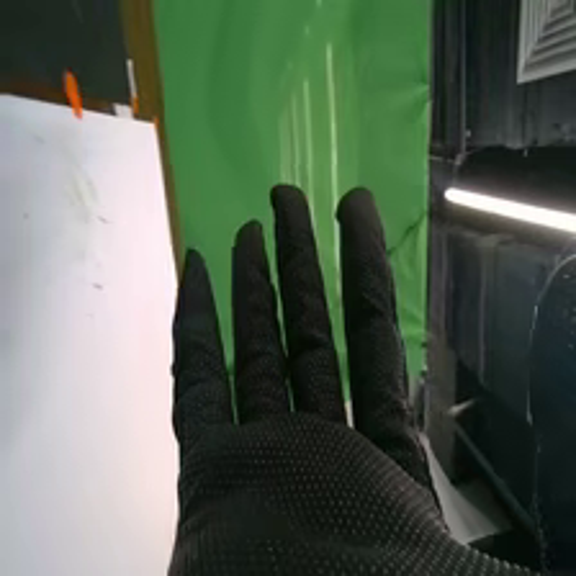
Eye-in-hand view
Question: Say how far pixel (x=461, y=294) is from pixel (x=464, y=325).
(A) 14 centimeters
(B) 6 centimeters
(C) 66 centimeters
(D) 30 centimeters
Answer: (A)

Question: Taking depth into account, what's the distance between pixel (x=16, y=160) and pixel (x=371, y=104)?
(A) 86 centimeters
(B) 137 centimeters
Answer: (B)

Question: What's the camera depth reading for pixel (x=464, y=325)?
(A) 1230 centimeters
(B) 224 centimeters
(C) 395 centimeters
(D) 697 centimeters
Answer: (B)

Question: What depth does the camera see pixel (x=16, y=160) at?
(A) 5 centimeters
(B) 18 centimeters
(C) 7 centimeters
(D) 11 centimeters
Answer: (B)

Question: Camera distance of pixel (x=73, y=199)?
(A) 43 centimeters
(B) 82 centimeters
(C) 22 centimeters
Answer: (C)

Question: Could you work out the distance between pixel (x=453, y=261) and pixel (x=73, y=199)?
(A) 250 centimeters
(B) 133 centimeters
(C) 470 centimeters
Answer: (A)

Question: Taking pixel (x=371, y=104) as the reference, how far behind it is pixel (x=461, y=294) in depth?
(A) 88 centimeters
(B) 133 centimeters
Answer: (A)

